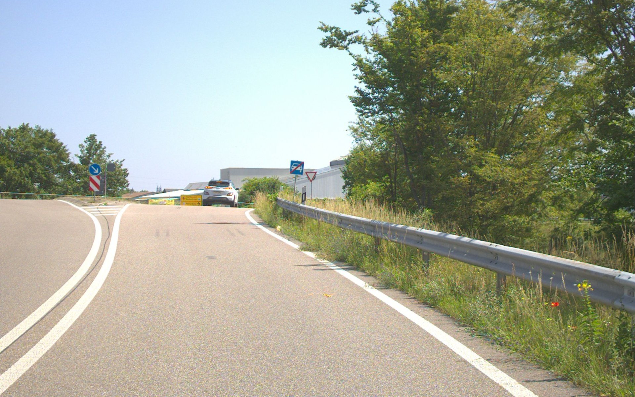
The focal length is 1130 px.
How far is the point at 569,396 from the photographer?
788 centimetres

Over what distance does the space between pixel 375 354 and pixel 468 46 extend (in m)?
24.6

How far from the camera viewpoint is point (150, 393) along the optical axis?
26.8 feet

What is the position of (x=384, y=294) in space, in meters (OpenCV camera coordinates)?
(0.91, 1.31, 14.92)

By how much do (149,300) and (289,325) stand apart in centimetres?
305

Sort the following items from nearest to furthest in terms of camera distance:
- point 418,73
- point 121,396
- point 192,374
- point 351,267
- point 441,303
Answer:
1. point 121,396
2. point 192,374
3. point 441,303
4. point 351,267
5. point 418,73

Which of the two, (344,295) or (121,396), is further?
(344,295)

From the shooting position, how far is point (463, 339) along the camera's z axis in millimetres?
10722

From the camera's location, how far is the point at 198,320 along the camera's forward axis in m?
12.3

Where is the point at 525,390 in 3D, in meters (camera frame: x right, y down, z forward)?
(1.51, 1.39, 8.12)

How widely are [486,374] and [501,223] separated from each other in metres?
24.3

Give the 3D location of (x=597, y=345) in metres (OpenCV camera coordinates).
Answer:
(2.21, 1.17, 8.86)

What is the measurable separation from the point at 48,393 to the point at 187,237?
19.7m

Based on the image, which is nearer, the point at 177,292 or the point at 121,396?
the point at 121,396

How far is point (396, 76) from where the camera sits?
122 feet

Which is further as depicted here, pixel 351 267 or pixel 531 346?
pixel 351 267

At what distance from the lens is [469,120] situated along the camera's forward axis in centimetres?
3814

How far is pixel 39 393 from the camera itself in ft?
26.7

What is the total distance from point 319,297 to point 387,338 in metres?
3.82

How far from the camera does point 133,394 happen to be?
8144 millimetres

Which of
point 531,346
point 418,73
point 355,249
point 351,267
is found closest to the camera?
point 531,346

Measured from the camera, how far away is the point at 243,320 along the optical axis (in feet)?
40.5

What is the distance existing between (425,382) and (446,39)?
89.9ft
